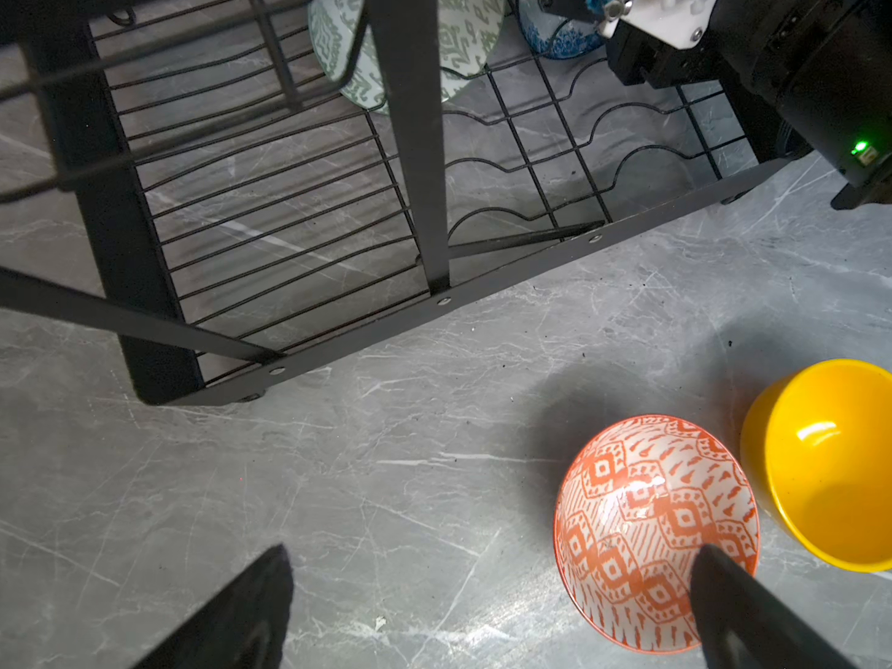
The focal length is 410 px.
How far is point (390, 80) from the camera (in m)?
0.081
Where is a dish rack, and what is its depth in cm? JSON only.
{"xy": [294, 223], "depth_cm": 28.6}
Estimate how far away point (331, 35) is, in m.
0.248
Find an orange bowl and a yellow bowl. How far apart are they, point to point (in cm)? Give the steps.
Orange bowl: at (654, 496), depth ≈ 27.1 cm
Yellow bowl: at (842, 450), depth ≈ 27.6 cm
Difference across the image ≈ 13.1 cm
Depth difference = 27.6 - 27.1 = 0.5 cm
Total distance = √(difference across the image² + depth difference²) = √(13.1² + 0.5²) = 13.1 cm
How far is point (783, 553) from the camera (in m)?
0.284
